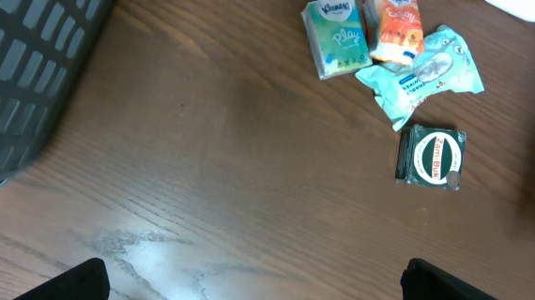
[request] To pick up the dark green packet at x=431, y=146, how wide is it across? Use meters.
[reply] 0.065 m
